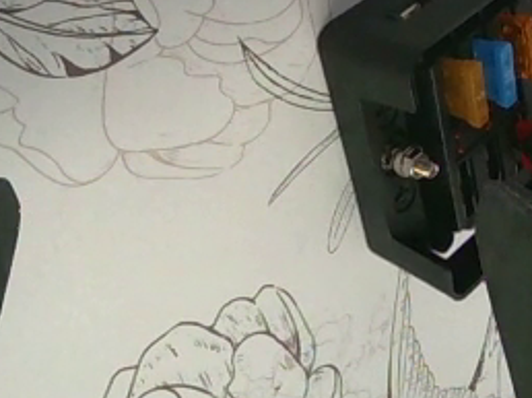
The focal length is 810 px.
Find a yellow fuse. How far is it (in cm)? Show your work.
Location: (462, 75)
Edges: (461, 60), (469, 121)
Apparent span = sqrt((469 - 461)^2 + (121 - 60)^2) = 62 px
Real span ≈ 1.7 cm
Distance from the camera = focal length * real span / apparent span = 810 * 1.7 / 62 = 22.2 cm
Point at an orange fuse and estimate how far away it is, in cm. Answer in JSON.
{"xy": [518, 27], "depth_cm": 21.7}
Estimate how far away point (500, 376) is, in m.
0.333
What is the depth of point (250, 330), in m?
0.229
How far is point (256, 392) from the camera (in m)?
0.238
